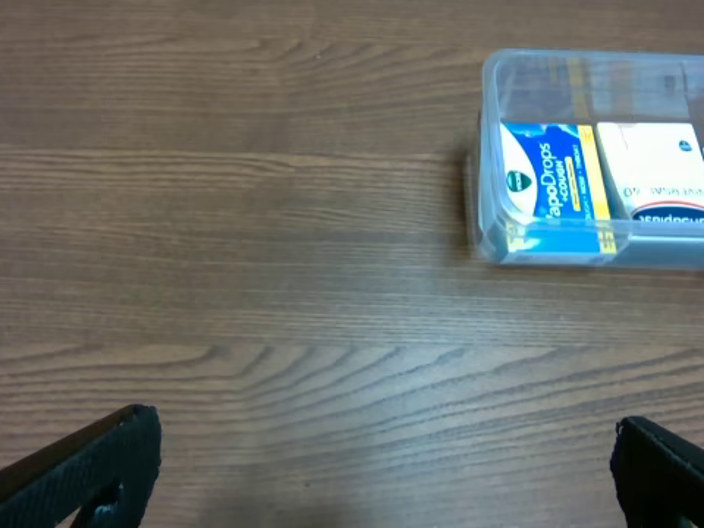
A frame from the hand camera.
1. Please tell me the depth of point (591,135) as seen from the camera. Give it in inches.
14.6 inches
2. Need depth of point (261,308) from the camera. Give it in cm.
35.7 centimeters
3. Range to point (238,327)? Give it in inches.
13.9 inches
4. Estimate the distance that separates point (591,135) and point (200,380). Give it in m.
0.354 meters
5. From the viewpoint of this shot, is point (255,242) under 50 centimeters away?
yes
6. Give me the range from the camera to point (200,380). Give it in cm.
34.0 centimeters
